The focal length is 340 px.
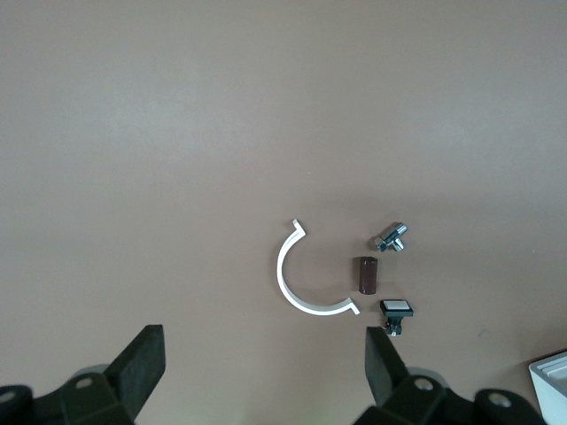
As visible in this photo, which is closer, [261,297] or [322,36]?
[322,36]

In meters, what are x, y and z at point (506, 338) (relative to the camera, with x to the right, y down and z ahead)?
(0.415, 0.231, 0.642)

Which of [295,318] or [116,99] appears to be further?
[295,318]

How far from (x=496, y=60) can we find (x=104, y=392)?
67.6cm

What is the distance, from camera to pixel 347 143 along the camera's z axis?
22.58 inches

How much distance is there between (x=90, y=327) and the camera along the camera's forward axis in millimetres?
623

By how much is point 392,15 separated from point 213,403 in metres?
0.754

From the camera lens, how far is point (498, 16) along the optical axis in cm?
54.3

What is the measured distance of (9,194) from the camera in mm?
577

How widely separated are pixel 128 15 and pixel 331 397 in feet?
2.474

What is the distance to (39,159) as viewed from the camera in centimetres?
56.9

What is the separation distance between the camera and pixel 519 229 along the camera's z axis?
0.606 m

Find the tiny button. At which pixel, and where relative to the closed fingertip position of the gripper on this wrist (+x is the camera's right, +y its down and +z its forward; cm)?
(390, 238), offset (18.7, -2.4, 41.9)

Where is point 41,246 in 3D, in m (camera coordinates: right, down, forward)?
(-0.428, 0.053, 0.595)

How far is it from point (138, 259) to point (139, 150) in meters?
0.191

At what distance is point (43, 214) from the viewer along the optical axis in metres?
0.585

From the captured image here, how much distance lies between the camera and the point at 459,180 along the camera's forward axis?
58.7cm
